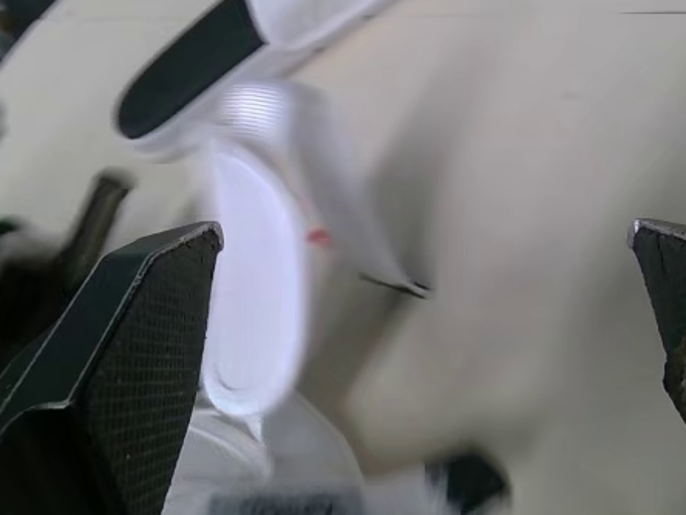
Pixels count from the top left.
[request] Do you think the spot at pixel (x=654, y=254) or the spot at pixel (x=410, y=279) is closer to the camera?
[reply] Of the spot at pixel (x=410, y=279) and the spot at pixel (x=654, y=254), the one nearer the lens is the spot at pixel (x=654, y=254).
